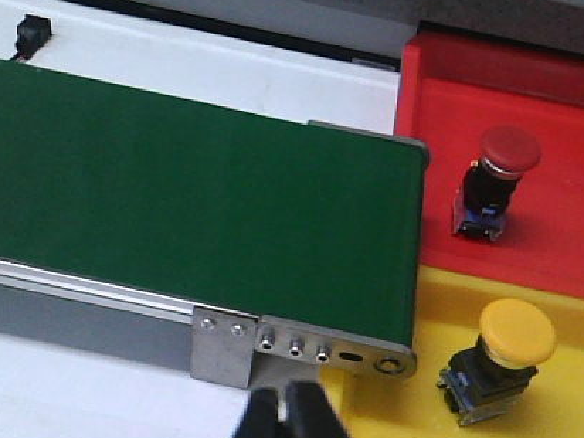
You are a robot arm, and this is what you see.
If the photo were rotated 180 degrees, would the black plug be to the right or left of the yellow button seen at (518, 330)?
Answer: right
If the robot finishes with the black plug and moves on to the yellow button seen at (518, 330), is its sideways motion in the image to the right or left?
Answer: right
Rejecting the object shown lower in the frame, which of the black plug or the yellow button seen at (518, 330) would be chosen?
Answer: the black plug
If the camera focused exactly on the yellow button seen at (518, 330), would the black plug be blurred because it lies behind the focus or in front of the focus?
Answer: behind the focus
